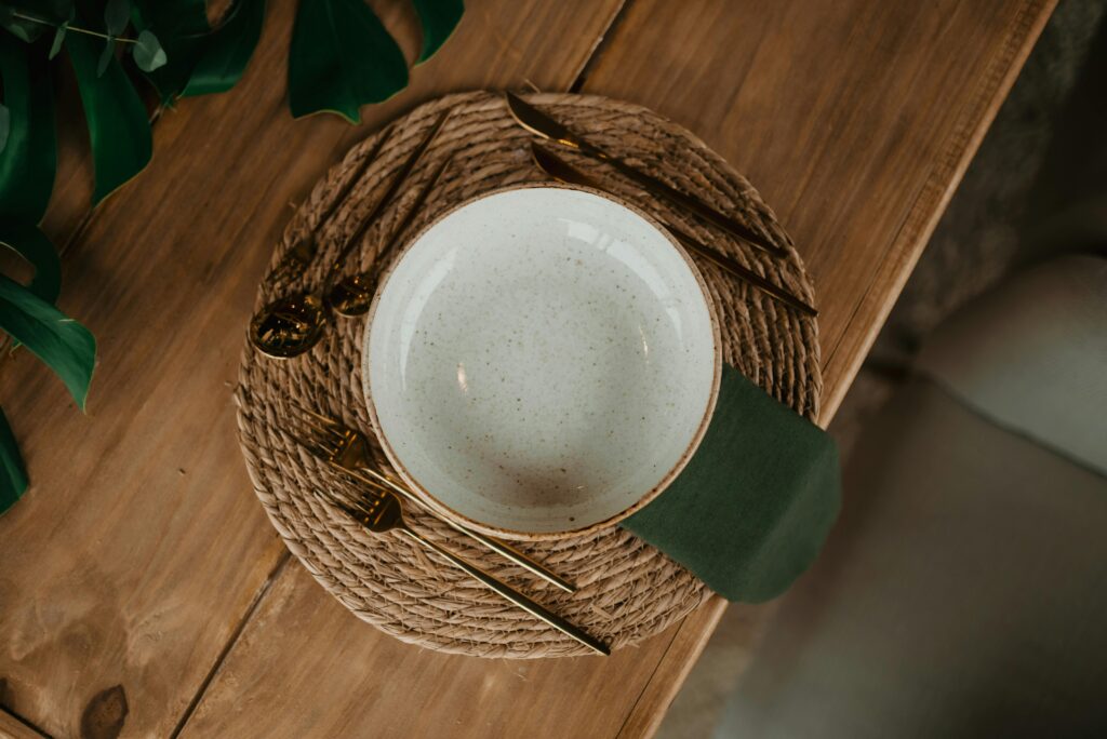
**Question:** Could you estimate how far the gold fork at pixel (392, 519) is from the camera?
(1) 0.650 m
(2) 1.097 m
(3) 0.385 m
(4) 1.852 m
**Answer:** 1

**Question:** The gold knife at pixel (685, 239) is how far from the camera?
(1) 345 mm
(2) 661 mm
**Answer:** 2

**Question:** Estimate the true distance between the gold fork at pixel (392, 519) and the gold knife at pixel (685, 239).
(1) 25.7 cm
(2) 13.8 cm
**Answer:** 1

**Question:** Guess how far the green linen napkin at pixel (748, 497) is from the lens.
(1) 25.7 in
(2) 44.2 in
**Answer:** 1

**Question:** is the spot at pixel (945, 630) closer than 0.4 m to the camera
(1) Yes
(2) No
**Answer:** 2

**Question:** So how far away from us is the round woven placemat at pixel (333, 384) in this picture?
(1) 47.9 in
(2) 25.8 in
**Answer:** 2

